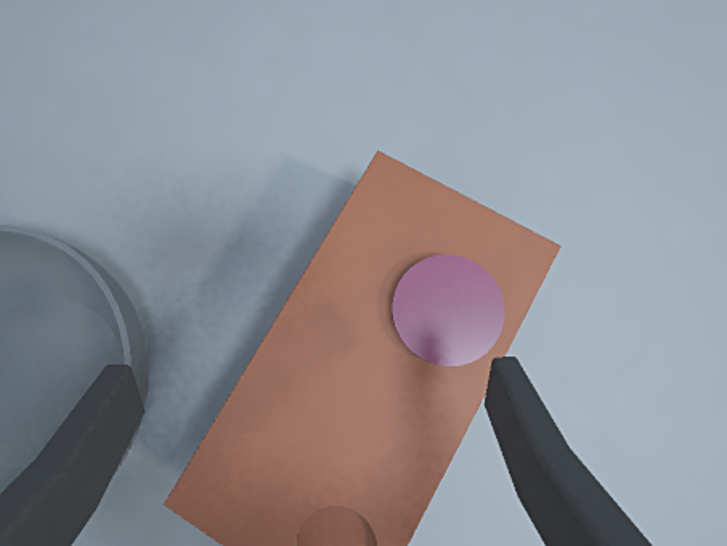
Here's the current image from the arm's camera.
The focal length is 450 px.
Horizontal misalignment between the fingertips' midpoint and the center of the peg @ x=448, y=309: 5.5 cm
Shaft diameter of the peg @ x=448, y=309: 4.6 cm
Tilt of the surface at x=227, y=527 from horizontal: 0°
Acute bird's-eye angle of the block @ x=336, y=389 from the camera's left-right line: 60°
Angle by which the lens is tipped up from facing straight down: 9°
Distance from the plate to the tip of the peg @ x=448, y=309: 0.7 cm
